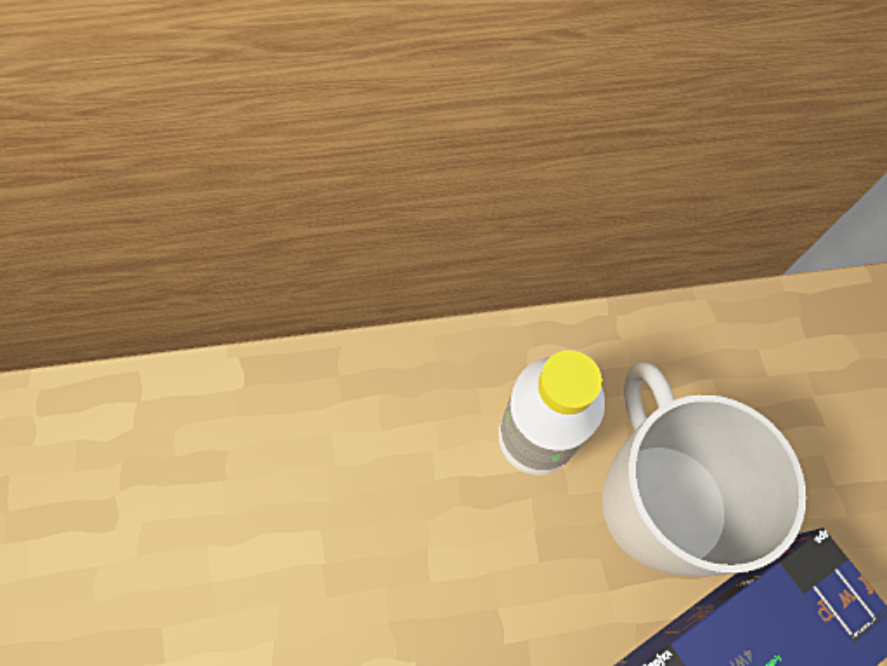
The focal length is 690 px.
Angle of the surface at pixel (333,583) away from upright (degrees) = 90
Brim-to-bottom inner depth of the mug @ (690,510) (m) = 0.081
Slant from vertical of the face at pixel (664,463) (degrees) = 90
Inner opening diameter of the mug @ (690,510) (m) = 0.084
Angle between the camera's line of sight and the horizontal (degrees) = 67
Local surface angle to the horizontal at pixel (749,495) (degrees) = 85
